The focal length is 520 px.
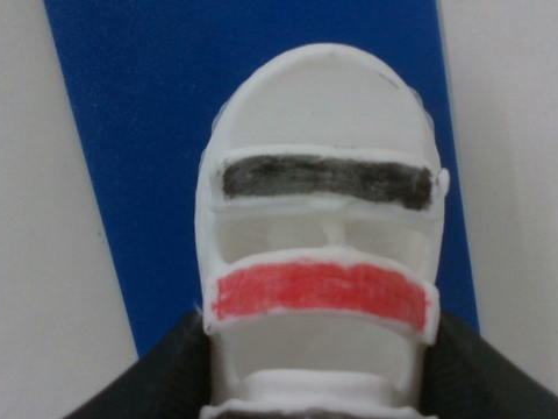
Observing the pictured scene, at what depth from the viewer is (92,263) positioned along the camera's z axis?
159 mm

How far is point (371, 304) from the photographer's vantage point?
95mm

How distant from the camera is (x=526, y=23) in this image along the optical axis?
142mm

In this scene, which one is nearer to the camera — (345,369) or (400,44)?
(345,369)

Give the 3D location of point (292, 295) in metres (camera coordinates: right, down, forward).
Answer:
(0.002, 0.015, 0.094)

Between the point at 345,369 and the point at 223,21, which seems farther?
the point at 223,21

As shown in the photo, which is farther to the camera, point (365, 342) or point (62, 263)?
point (62, 263)

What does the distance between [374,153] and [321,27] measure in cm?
5.7

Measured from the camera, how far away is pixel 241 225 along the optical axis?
0.343ft

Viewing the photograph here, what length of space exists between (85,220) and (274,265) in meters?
0.081

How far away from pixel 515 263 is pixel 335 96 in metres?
0.087

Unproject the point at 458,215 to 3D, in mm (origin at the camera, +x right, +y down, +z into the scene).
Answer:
(53, 2, 154)

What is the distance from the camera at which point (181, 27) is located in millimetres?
145

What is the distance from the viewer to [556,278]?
157 mm

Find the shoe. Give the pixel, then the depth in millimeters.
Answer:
(314, 233), 101 millimeters

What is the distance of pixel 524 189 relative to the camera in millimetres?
152

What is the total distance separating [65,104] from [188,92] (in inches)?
1.38

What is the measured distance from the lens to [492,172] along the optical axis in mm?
151
